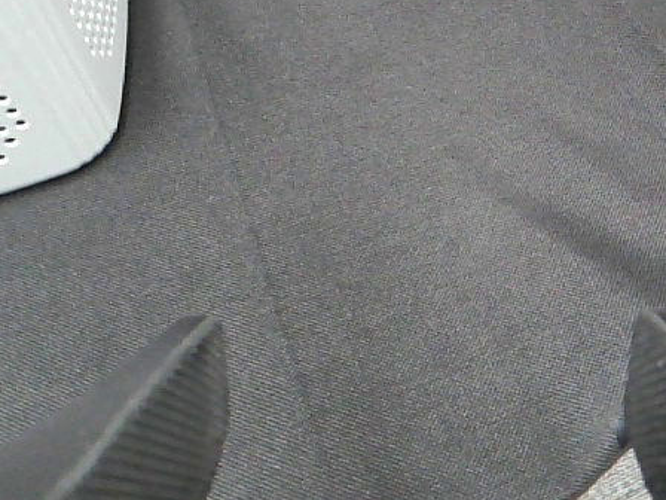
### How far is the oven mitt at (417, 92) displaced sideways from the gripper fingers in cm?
not visible

